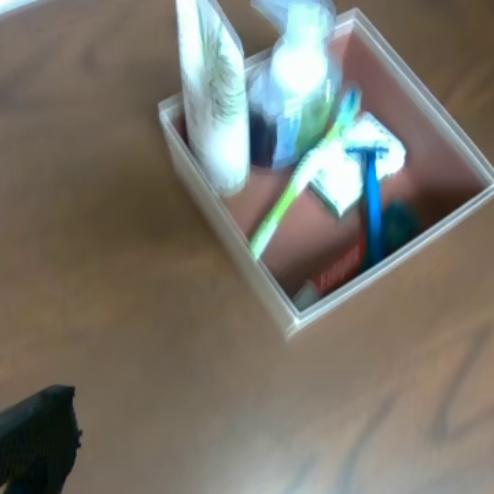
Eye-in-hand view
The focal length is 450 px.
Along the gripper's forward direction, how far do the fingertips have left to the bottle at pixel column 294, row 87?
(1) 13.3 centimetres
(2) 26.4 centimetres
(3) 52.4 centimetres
(2)

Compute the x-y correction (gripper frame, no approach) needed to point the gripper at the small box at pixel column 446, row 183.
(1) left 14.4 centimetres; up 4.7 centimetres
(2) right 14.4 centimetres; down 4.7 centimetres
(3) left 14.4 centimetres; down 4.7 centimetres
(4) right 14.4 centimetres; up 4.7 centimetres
(2)

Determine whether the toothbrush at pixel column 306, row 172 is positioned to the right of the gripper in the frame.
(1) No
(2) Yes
(2)

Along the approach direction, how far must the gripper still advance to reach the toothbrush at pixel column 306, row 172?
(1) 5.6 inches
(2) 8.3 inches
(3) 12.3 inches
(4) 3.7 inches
(3)

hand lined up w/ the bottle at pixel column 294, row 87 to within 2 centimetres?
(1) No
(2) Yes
(1)

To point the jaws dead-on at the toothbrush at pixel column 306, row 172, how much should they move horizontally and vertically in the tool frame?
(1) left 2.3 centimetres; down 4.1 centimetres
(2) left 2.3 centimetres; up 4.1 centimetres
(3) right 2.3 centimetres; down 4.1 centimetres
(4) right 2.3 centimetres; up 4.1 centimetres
(3)

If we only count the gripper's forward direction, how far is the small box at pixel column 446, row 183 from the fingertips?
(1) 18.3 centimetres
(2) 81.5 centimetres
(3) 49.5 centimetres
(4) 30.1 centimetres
(4)

